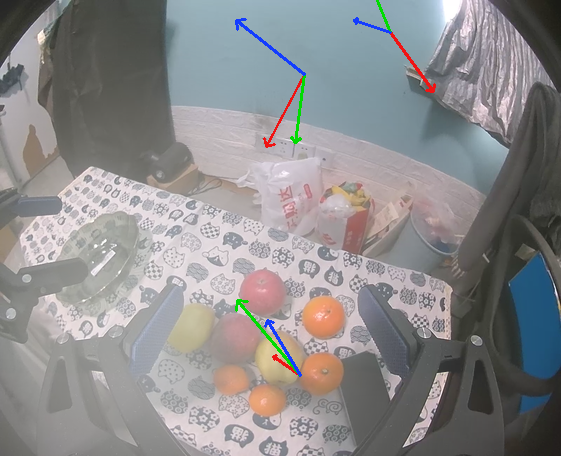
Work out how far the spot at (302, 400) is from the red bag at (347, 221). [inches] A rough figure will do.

Roughly 21 inches.

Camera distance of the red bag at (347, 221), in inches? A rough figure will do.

Close to 26 inches.

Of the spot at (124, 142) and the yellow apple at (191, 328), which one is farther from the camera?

The spot at (124, 142) is further away.

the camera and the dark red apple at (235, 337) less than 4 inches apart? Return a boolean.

False

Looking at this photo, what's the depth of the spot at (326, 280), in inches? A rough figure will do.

It's roughly 14 inches from the lens.

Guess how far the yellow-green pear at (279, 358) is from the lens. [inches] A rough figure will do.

The yellow-green pear at (279, 358) sits about 9 inches away.

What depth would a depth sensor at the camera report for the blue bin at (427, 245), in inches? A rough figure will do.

I'd estimate 22 inches.

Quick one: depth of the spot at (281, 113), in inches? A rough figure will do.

Somewhere near 30 inches.

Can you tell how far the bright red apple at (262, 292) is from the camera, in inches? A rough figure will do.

Looks like 12 inches.

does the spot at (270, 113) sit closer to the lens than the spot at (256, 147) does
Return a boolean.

True

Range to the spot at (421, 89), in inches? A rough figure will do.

Approximately 18 inches.

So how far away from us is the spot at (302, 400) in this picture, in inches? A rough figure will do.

About 9 inches.

